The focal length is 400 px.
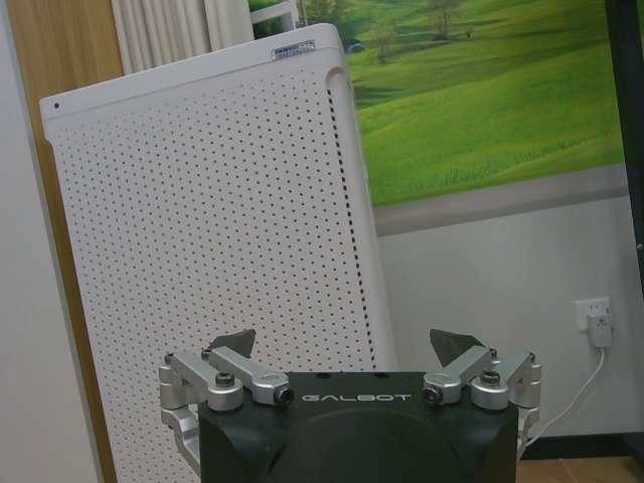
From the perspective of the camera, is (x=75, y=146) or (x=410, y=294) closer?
(x=75, y=146)

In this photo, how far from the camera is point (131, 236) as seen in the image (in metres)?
0.702

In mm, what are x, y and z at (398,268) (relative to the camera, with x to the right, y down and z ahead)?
(216, 61, 1139)

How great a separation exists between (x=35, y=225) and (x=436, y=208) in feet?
3.080

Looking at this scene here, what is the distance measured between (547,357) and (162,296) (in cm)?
99.5

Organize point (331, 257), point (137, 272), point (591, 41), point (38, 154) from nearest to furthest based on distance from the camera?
point (331, 257)
point (137, 272)
point (38, 154)
point (591, 41)

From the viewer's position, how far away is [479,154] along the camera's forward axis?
107.3 centimetres

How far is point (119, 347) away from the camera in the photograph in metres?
0.725

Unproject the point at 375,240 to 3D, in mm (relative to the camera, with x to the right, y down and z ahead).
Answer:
(92, -10, 704)

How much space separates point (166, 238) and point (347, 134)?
357mm

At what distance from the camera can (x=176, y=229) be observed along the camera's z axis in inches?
26.94

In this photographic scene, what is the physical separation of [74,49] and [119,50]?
17.3 centimetres

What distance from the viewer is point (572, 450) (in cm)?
108.5

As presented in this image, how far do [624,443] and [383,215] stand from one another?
33.97 inches

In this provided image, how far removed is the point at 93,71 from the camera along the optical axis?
96.4cm

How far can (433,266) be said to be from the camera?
1121 millimetres

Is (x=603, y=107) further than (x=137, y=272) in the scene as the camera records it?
Yes

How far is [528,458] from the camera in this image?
43.05 inches

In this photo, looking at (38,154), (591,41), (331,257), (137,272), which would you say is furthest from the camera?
(591,41)

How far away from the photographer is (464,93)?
1.068 metres

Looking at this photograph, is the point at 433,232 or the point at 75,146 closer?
the point at 75,146

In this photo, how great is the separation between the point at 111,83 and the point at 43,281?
1.331ft

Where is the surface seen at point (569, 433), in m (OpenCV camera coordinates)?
(0.676, 0.513, 1.085)
